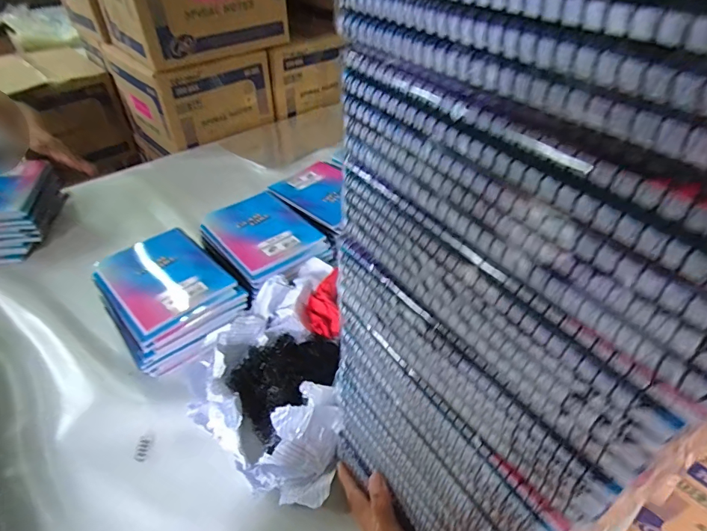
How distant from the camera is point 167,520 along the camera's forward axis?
19.78 inches

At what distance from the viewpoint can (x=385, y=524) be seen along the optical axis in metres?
0.39

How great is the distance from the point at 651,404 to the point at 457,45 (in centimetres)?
13.5

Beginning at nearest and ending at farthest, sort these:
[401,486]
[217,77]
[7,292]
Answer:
1. [401,486]
2. [7,292]
3. [217,77]

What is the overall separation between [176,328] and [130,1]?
86.9 centimetres

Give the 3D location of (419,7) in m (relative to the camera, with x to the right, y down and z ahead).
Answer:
(0.025, -0.098, 0.160)

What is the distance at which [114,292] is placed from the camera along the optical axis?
0.67 metres

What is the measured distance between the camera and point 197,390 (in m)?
0.61

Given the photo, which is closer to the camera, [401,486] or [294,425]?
[401,486]

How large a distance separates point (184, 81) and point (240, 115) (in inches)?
7.47

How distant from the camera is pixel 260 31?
1.18 meters

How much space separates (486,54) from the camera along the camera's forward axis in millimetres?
142

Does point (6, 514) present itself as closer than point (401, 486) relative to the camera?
No

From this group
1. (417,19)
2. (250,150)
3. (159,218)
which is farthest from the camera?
(250,150)

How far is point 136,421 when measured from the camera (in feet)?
1.94

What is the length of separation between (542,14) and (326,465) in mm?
513

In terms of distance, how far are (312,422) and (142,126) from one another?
4.192 ft

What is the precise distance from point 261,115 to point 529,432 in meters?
1.28

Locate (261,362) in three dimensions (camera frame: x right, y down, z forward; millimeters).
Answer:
(-126, 132, 575)

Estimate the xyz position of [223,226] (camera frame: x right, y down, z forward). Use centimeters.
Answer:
(-23.5, -6.9, 75.9)

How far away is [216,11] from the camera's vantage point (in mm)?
1086

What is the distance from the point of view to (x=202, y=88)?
1.14 metres
